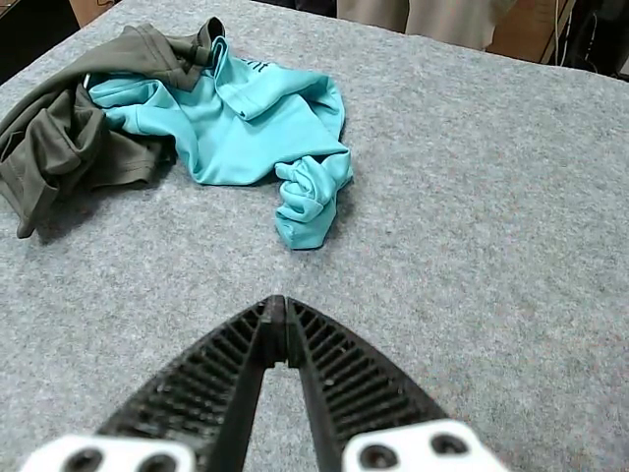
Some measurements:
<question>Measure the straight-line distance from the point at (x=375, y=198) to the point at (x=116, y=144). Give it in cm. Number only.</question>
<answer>22.4</answer>
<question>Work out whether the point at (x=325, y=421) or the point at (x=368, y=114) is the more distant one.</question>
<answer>point at (x=368, y=114)</answer>
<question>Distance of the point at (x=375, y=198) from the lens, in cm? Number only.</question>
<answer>37.2</answer>
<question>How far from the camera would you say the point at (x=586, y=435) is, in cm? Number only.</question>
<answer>25.8</answer>
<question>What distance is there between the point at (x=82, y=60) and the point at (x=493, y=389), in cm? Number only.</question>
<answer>41.8</answer>
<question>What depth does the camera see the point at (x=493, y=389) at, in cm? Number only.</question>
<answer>27.5</answer>
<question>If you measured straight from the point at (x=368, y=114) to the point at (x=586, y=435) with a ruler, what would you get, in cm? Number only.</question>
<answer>30.9</answer>
